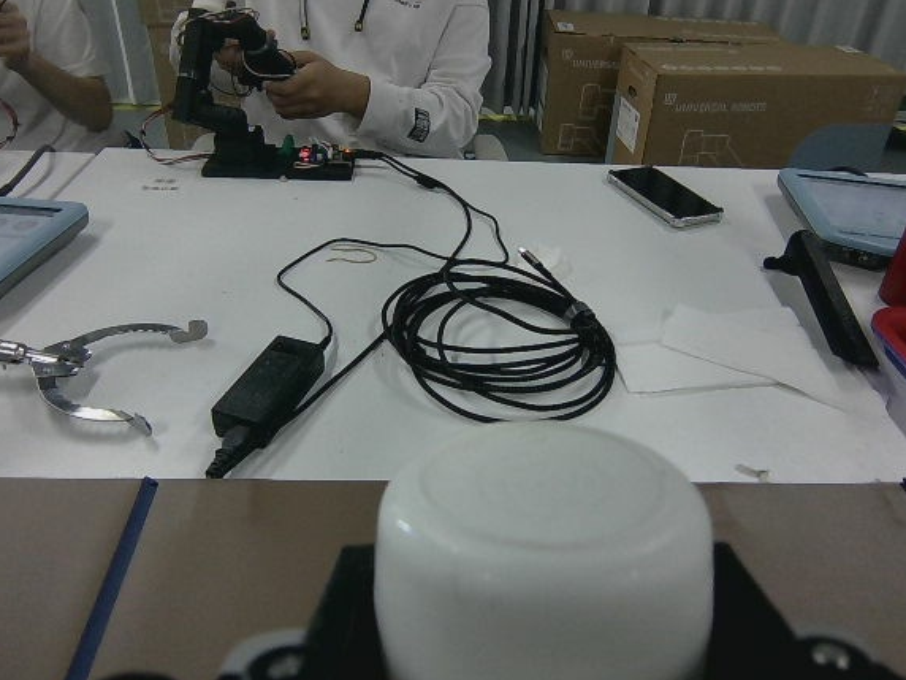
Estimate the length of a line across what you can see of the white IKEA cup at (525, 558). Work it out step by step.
Physical size ≈ 5.8 cm
Opposite edges: (376, 558), (713, 558)
Size in pixels = 713 − 376 = 337 px
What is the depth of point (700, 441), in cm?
61.3
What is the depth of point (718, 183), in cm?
104.0
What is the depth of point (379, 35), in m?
1.29
